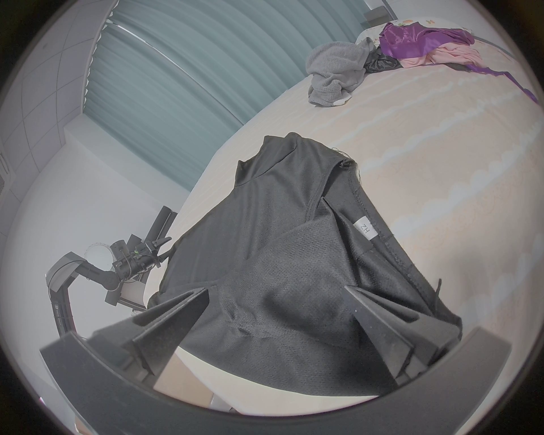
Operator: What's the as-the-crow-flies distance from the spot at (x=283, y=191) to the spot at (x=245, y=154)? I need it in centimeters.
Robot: 35.9 cm
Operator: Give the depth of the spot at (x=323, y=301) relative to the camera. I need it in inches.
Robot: 3.6 in
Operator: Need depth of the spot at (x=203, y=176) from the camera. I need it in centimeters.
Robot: 94.7 cm
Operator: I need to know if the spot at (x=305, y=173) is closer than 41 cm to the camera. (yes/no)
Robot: yes
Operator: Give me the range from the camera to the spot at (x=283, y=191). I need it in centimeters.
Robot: 19.7 cm
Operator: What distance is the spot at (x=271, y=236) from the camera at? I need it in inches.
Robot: 6.7 in
